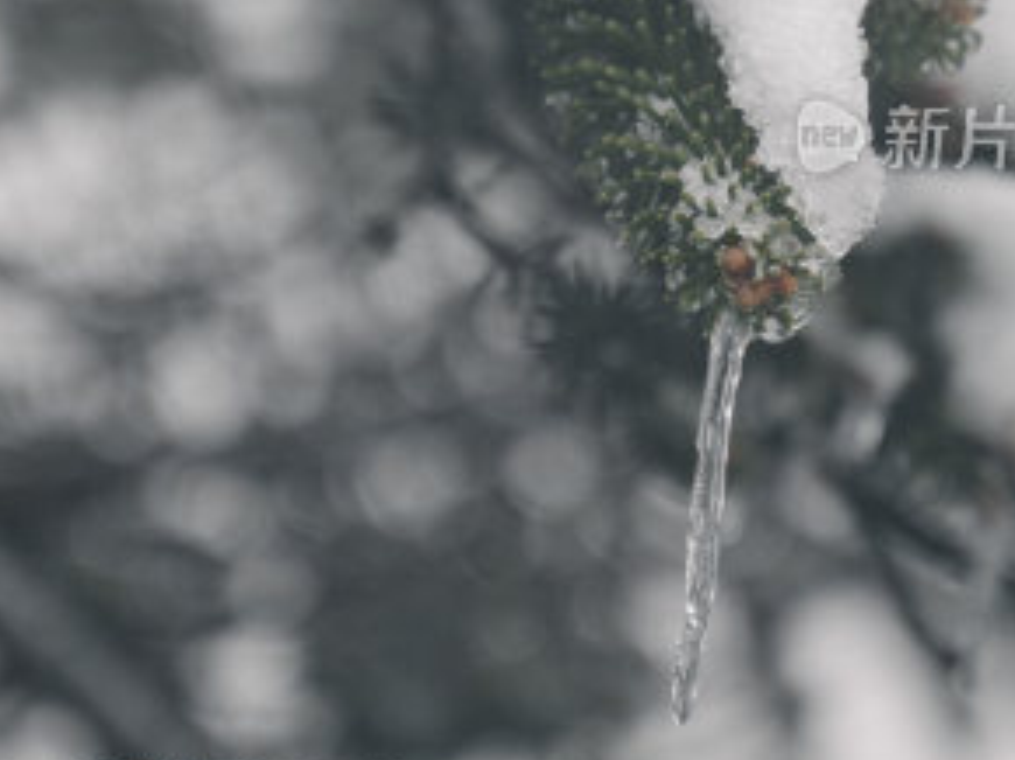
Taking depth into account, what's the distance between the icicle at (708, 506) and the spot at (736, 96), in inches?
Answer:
Estimated: 5 inches.
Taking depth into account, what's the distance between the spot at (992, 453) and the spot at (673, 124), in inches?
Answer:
Estimated: 14 inches.
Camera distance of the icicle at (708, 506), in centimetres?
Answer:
77 centimetres.
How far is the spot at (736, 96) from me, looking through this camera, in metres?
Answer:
Depth: 0.70 metres.
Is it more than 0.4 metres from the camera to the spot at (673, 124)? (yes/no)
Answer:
Yes
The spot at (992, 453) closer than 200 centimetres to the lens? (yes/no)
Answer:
Yes
